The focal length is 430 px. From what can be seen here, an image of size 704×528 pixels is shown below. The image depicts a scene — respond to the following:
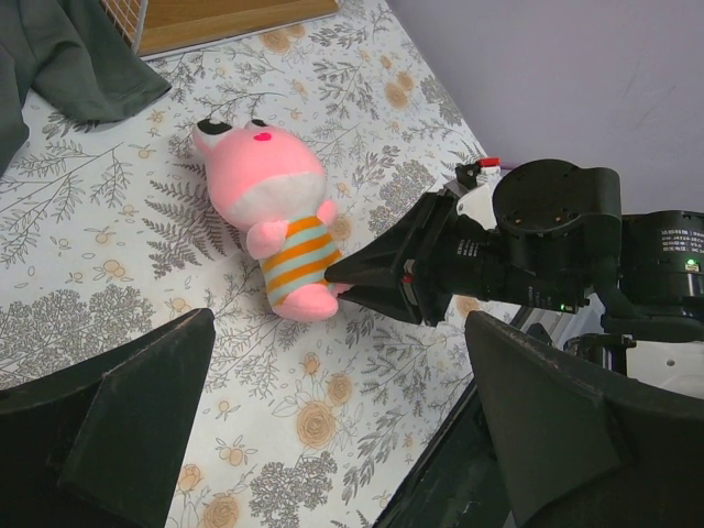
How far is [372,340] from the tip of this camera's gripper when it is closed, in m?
0.316

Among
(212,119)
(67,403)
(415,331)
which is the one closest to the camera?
(67,403)

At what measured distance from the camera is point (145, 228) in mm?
365

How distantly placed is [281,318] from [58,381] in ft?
1.069

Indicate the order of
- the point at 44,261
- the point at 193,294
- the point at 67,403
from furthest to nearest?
1. the point at 193,294
2. the point at 44,261
3. the point at 67,403

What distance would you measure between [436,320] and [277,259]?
14.6cm

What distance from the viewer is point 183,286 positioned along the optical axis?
14.50 inches

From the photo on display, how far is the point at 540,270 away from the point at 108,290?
31.9cm

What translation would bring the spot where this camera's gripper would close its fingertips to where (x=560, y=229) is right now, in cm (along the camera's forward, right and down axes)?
(9.5, 12.5, -4.0)

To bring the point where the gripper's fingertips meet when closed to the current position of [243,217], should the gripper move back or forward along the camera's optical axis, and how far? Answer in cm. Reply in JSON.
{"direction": "forward", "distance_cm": 19.8}

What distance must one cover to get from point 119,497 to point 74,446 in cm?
2.2

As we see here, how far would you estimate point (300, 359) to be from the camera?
0.408 m

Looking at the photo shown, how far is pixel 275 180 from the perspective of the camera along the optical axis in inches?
13.64

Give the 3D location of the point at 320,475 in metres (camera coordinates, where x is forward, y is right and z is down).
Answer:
(0.385, -0.020, 0.186)

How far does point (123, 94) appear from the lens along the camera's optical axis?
38.2 centimetres

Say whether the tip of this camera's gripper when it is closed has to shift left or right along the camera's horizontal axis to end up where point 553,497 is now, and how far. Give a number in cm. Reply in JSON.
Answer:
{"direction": "right", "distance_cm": 4.5}

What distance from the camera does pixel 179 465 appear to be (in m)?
0.122

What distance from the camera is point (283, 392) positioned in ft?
1.276

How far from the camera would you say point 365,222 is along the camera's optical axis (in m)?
0.501

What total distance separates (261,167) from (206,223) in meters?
0.089

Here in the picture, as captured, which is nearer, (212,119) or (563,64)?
(212,119)

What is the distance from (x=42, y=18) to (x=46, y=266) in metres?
0.199

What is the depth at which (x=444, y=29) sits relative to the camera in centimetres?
66.4

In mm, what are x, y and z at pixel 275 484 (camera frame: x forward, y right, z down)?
(362, -57, 183)

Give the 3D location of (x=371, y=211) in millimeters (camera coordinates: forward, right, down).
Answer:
(510, 33, -66)

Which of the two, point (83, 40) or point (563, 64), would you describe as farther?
point (563, 64)

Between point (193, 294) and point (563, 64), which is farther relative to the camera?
point (563, 64)
